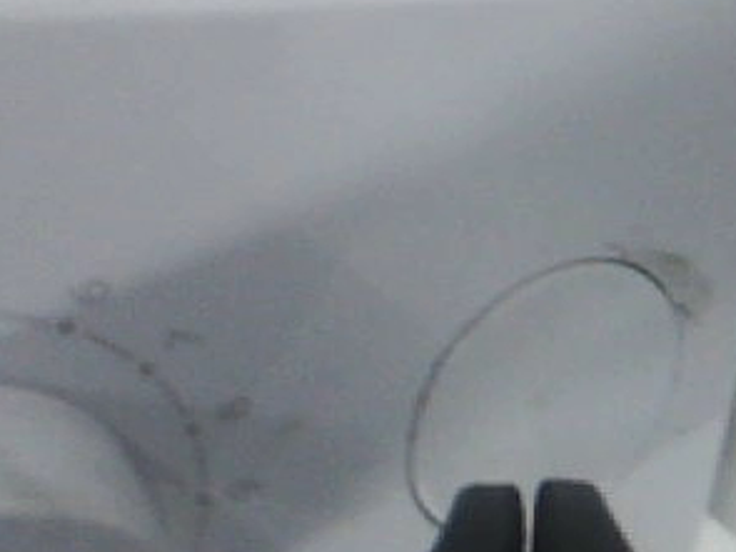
Prompt: Of the surface at 273,350 and the surface at 727,493, which sits deeper in the scene?
Response: the surface at 727,493

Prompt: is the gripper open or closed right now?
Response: it looks nearly closed, with just a narrow gap in the middle.

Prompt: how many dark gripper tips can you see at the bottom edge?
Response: there are two of them.

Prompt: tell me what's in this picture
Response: it's a blurry view of a pale grey surface with a thin dark oval outline on the right, a dotted curved line and a pale rounded shape on the left, and dark gripper tips at the bottom.

Prompt: how far is the surface at 41,211 from the spot located at 550,378 in real life
Response: 5.7 centimetres

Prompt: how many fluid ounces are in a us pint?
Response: 16 us fluid ounces

Prompt: I need to know: is the spot located at 550,378 over 7 centimetres from the camera? (Y/N)
Response: Y

Prompt: Can you tell how far the surface at 590,478 is from the camera?
Response: 14.1 centimetres

